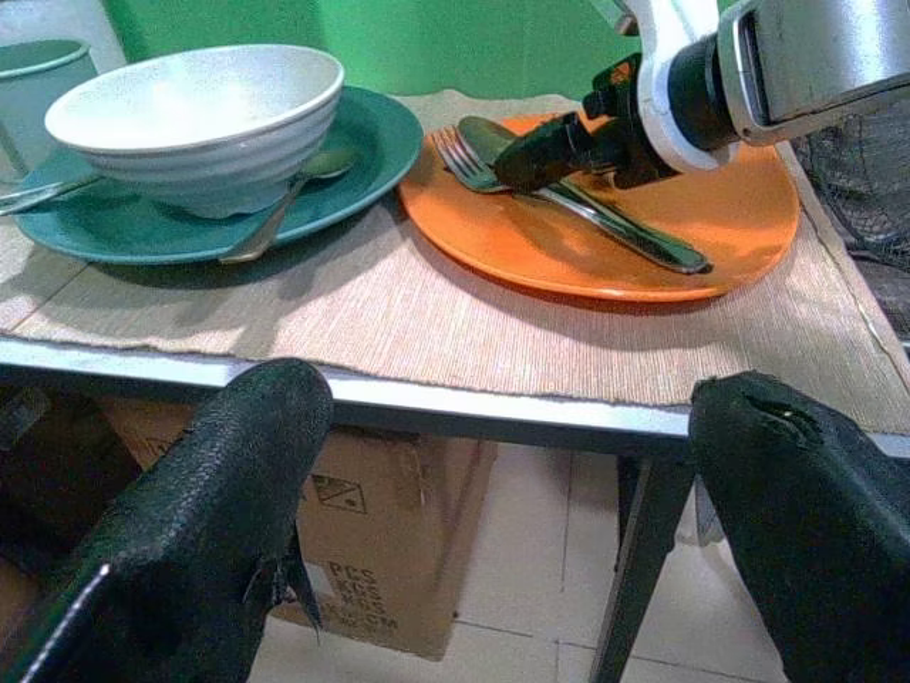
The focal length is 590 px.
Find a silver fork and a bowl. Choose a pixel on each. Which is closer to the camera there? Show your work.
Silver fork: at (656, 245), depth ≈ 29.1 cm
Bowl: at (216, 103), depth ≈ 35.3 cm
Comparison: 29.1 < 35.3
Closer to the camera: silver fork
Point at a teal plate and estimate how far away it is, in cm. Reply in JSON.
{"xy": [103, 224], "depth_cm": 30.5}
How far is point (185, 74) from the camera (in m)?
0.352
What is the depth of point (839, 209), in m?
0.706
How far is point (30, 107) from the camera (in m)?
0.336
